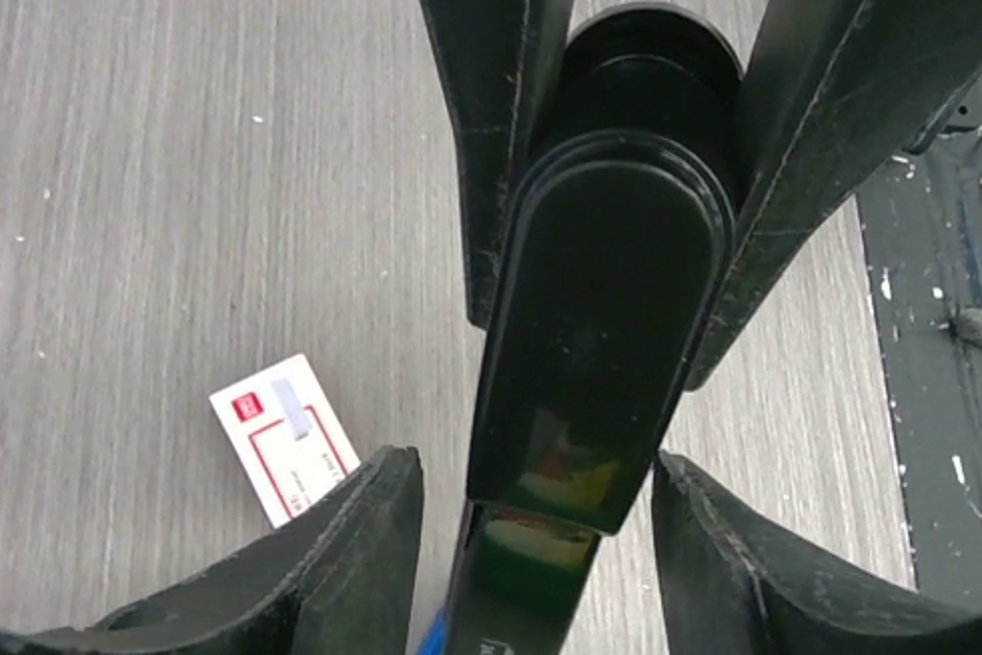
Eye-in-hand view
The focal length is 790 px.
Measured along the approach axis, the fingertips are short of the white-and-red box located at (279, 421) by 10 centimeters.
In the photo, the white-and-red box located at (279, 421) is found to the left of the gripper.
